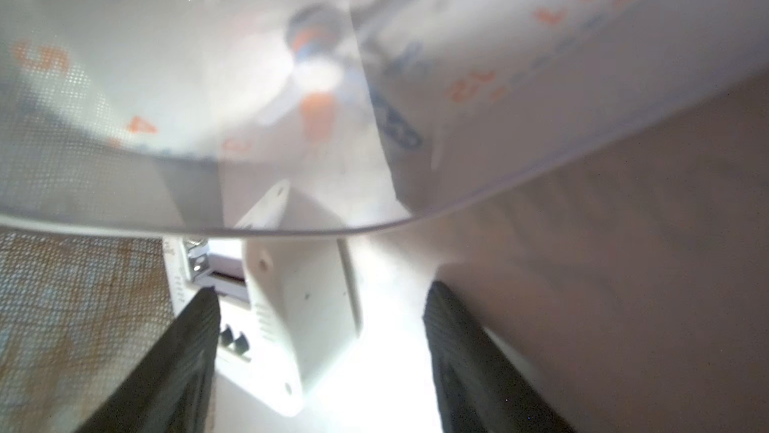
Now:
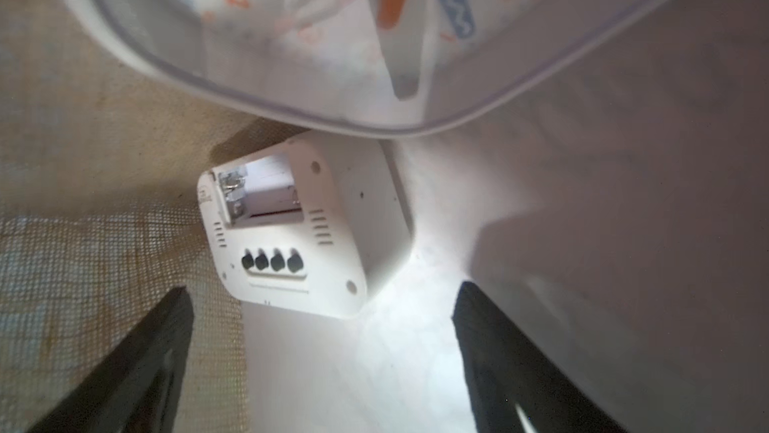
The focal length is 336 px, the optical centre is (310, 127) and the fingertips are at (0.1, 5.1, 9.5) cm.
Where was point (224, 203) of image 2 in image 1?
[186, 259]
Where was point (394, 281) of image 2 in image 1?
[338, 375]
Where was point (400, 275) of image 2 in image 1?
[344, 368]
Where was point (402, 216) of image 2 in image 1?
[351, 311]
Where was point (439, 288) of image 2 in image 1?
[388, 374]
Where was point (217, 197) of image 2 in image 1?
[179, 252]
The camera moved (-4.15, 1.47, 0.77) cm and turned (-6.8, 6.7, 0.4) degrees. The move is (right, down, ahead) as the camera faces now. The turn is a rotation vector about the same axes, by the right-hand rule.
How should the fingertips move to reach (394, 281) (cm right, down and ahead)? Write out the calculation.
Match in image 1: (338, 375)
Lens distortion: small
Corrected for the turn = (338, 375) rotated by (6.8, -6.7, -0.4) degrees = (299, 317)
Shift in x = 299 − 394 = -95 px
Pixels from centre = 299 − 310 = -11 px
Depth = (focal length × move right − pixels from centre × move ahead) / shift = (336 × (-4.15) − (-11) × 0.77) / (-95) = (-1394.4 − (-8.47)) / (-95) = -1385.93 / (-95) = 14.6 cm
Right of the camera ≈ 3.6 cm
Down from the camera ≈ 6.2 cm
Offset = (right, down, depth) − fingertips = (3.6, 6.2, 14.6) − (0.1, 5.1, 9.5) = (3.5, 1.1, 5.1) cm
Between the fingers? no
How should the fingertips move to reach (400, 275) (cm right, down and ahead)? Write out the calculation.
Match in image 1: (344, 368)
Lens distortion: small
Corrected for the turn = (344, 368) rotated by (6.8, -6.7, -0.4) degrees = (305, 311)
Shift in x = 305 − 400 = -95 px
Pixels from centre = 305 − 310 = -5 px
Depth = (focal length × move right − pixels from centre × move ahead) / shift = (336 × (-4.15) − (-5) × 0.77) / (-95) = (-1394.4 − (-3.85)) / (-95) = -1390.55 / (-95) = 14.6 cm
Right of the camera ≈ 3.9 cm
Down from the camera ≈ 6.0 cm
Offset = (right, down, depth) − fingertips = (3.9, 6.0, 14.6) − (0.1, 5.1, 9.5) = (3.8, 0.9, 5.1) cm
Between the fingers? no
